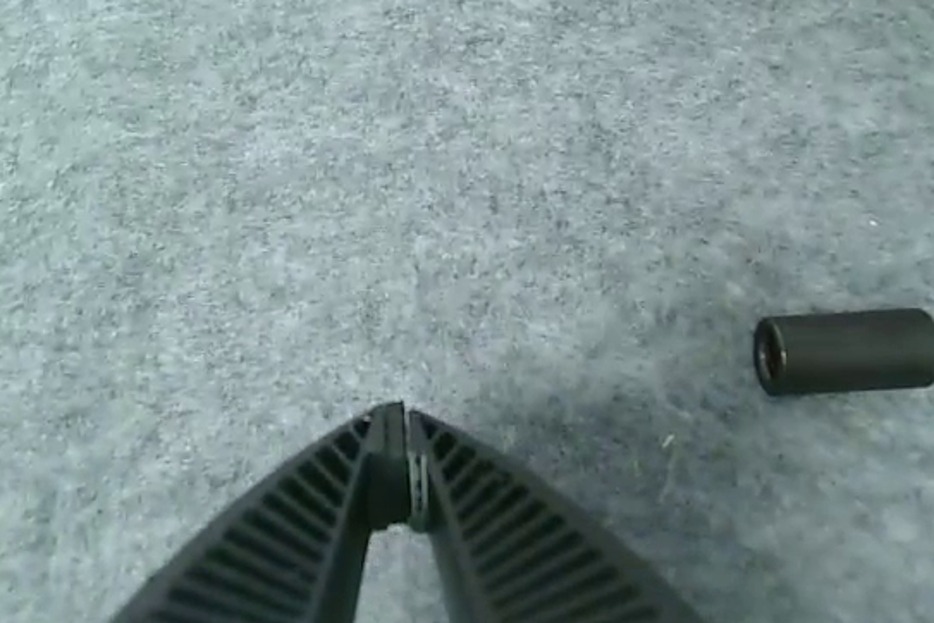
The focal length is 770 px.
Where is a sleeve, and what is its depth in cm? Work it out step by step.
Position in the image: (850, 351)
Edges: (846, 311), (850, 390)
Apparent size = √((850 − 846)² + (390 − 311)²) = 79 px
Physical size ≈ 1.7 cm
Depth = focal length × physical size ÷ apparent size = 770 × 1.7 ÷ 79 = 16.6 cm
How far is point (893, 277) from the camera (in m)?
0.192
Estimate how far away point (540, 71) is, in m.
0.234
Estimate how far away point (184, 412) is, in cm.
19.3
